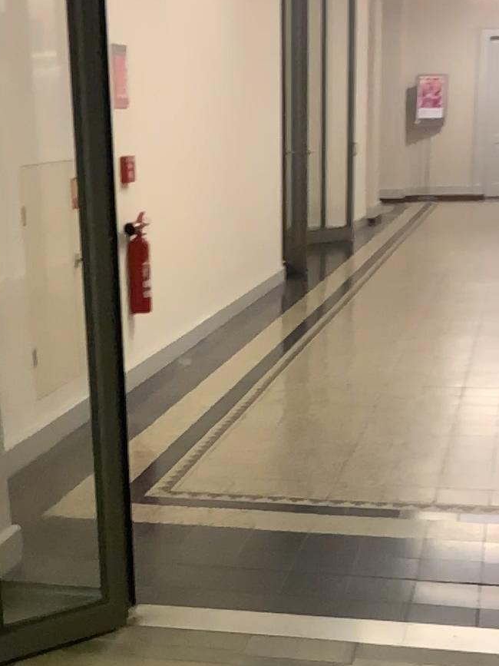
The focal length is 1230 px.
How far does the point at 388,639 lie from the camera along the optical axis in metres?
3.32

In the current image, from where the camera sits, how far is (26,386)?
4.42 metres

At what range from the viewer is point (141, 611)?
3.52 metres

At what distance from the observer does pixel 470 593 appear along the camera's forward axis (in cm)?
363

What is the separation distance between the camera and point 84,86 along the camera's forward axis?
3173 millimetres

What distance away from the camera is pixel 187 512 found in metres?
4.37

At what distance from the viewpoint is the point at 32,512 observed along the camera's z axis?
136 inches

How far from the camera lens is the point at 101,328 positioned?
3.29 meters

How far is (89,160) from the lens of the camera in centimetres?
321
